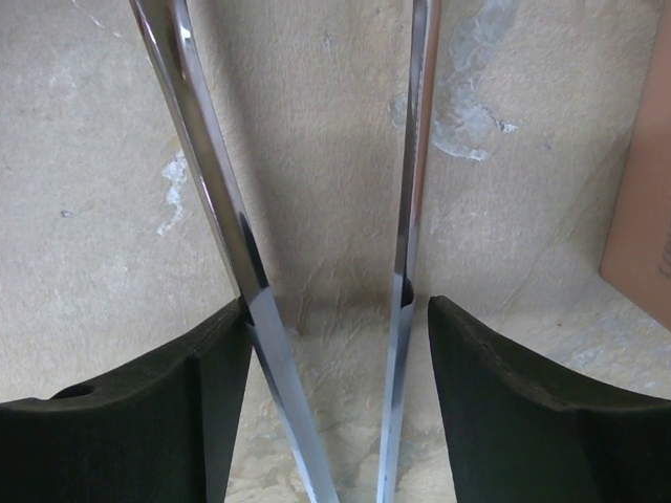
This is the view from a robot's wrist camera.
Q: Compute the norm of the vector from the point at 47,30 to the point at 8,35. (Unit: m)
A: 0.010 metres.
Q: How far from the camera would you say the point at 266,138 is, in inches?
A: 5.2 inches.
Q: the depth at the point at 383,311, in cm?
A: 15.7 centimetres.
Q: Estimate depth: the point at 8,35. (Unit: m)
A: 0.120 metres.
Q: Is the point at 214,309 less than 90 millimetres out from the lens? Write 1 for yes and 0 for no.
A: 0
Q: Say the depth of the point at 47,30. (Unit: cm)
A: 12.0 centimetres.
